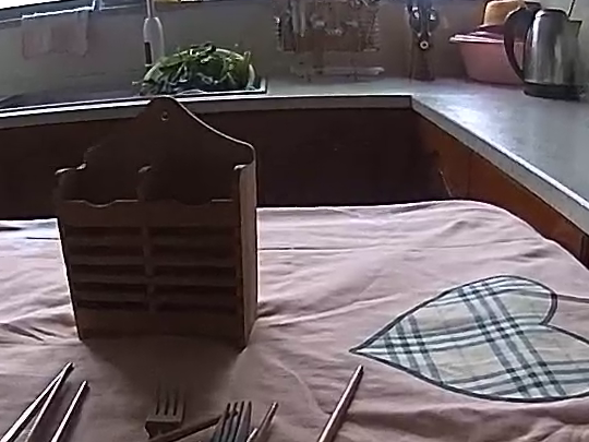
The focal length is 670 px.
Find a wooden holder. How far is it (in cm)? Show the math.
Pixel: (160, 250)
Edge pixels: (155, 98), (155, 336)
Size in the image = 336 − 98 = 238 px
Real size ≈ 19.4 cm
Distance from the camera = focal length × real size ÷ size in the image = 670 × 19.4 ÷ 238 = 54.6 cm
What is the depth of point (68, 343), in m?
0.545
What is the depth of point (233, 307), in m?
0.517
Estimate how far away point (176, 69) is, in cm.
180.2
